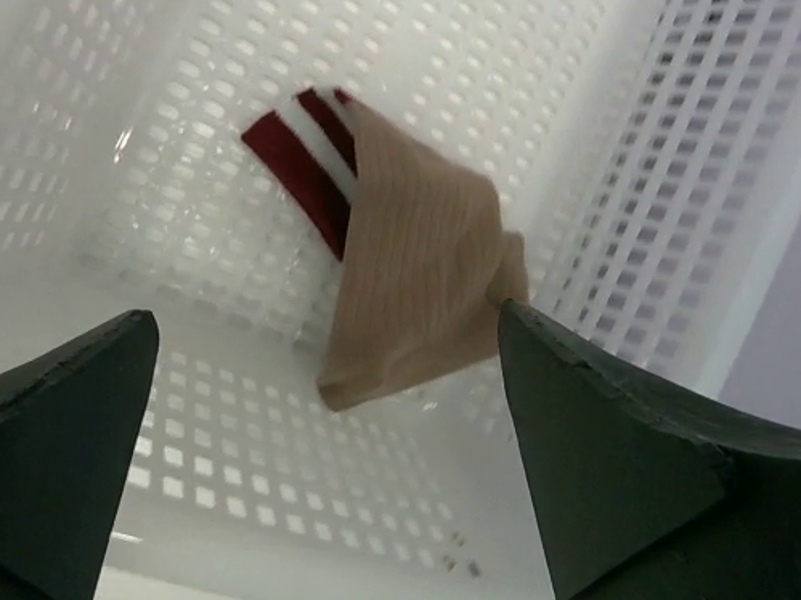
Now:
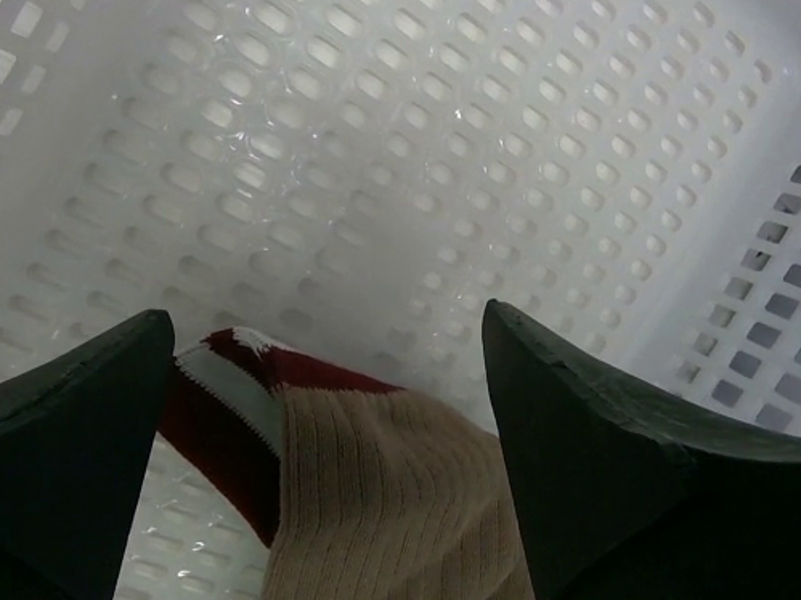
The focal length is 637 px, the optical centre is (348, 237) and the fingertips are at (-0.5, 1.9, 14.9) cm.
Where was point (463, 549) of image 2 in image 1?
[469, 239]
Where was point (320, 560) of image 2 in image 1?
[382, 230]
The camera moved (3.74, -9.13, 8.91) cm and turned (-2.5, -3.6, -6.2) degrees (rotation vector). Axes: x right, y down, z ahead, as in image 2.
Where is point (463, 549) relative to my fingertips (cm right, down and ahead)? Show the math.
In image 1: (469, 239)
Lens distortion: small
Without the rotation = (469, 239) rotated by (2.5, 3.6, 6.2) degrees = (512, 227)
Shift in y = 227 - 549 = -322 px
Pixels from centre = 227 - 237 = -10 px
Depth = (focal length * move down - pixels from centre * move ahead) / shift = (637 * (-9.13) - (-10) * 8.91) / (-322) = (-5815.81 - (-89.1)) / (-322) = -5726.71 / (-322) = 17.8 cm
Right of the camera = (x - centre x) * depth / focal length = (463 - 348) * 17.8 / 637 = 3.2 cm
Down from the camera = (y - centre y) * depth / focal length = (549 - 237) * 17.8 / 637 = 8.7 cm
Offset = (right, down, depth) - fingertips = (3.2, 8.7, 17.8) - (-0.5, 1.9, 14.9) = (3.7, 6.8, 2.9) cm
Would closing now pinch that exact spot? no
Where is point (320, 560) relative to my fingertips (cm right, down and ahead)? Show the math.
In image 1: (382, 230)
Lens distortion: small
Without the rotation = (382, 230) rotated by (2.5, 3.6, 6.2) degrees = (424, 208)
Shift in y = 208 - 560 = -352 px
Pixels from centre = 208 - 237 = -29 px
Depth = (focal length * move down - pixels from centre * move ahead) / shift = (637 * (-9.13) - (-29) * 8.91) / (-352) = (-5815.81 - (-258.39)) / (-352) = -5557.42 / (-352) = 15.8 cm
Right of the camera = (x - centre x) * depth / focal length = (320 - 348) * 15.8 / 637 = -0.7 cm
Down from the camera = (y - centre y) * depth / focal length = (560 - 237) * 15.8 / 637 = 8.0 cm
Offset = (right, down, depth) - fingertips = (-0.7, 8.0, 15.8) - (-0.5, 1.9, 14.9) = (-0.2, 6.1, 0.9) cm
Would closing now pinch that exact spot? no
